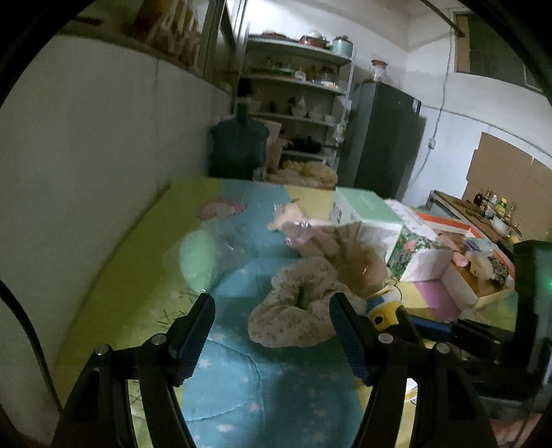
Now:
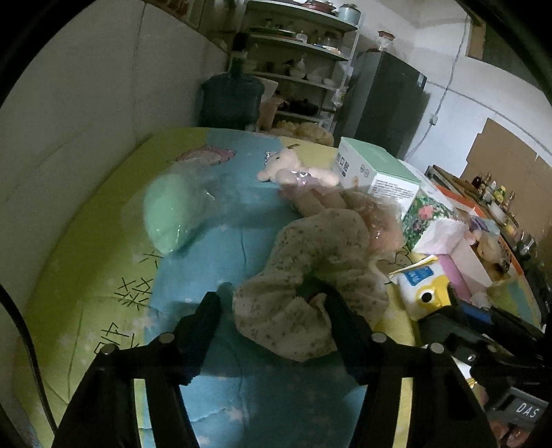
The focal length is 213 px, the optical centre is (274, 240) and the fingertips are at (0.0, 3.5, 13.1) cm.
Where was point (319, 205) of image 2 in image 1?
[318, 250]
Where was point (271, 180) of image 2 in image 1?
[279, 230]
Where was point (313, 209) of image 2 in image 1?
[313, 253]
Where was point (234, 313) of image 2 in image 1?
[248, 331]
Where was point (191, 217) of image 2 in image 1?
[218, 264]
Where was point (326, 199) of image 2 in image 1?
[324, 245]
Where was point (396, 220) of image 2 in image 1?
[380, 258]
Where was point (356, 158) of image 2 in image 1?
[347, 207]
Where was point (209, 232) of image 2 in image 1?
[232, 274]
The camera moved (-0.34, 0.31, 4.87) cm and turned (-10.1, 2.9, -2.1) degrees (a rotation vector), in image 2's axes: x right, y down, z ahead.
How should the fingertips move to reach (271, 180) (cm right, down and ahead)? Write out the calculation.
Same point in image 1: (279, 230)
Lens distortion: too large to triangulate
Depth by eye ≈ 21.5 cm
Right of the camera ≈ -0.3 cm
Down from the camera ≈ -6.3 cm
From the fingertips = (right, down, depth) - fingertips = (-0.3, -6.3, 21.5) - (0.0, 3.5, 13.1) = (-0.3, -9.8, 8.4) cm
Would the fingertips close on that exact spot? no
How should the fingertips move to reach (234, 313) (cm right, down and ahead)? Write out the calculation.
Same point in image 1: (248, 331)
Lens distortion: too large to triangulate
Depth by eye ≈ 11.1 cm
Right of the camera ≈ -2.2 cm
Down from the camera ≈ 4.0 cm
From the fingertips = (right, down, depth) - fingertips = (-2.2, 4.0, 11.1) - (0.0, 3.5, 13.1) = (-2.2, 0.5, -2.0) cm
Would the fingertips close on that exact spot? maybe
